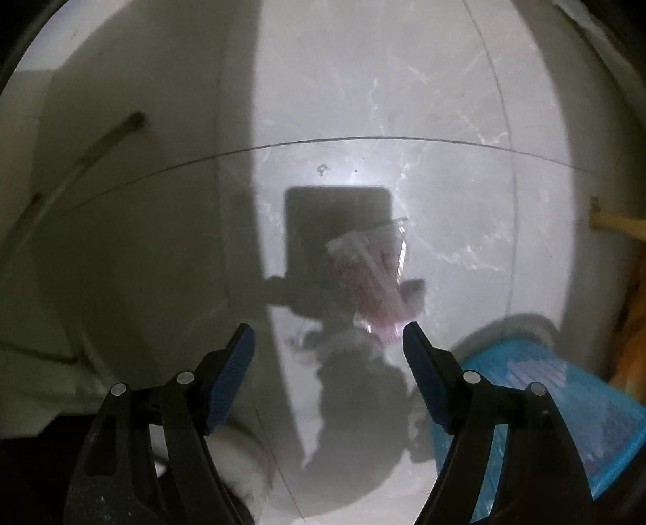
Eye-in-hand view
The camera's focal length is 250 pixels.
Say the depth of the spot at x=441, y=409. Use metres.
approximately 0.074 metres
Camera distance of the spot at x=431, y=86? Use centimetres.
approximately 15.5 centimetres
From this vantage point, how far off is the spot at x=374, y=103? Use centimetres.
approximately 16.1 centimetres
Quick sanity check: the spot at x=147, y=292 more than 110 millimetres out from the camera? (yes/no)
yes
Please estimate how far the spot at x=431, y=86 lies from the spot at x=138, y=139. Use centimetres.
approximately 27.4 centimetres
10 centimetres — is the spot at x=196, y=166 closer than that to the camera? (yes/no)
no
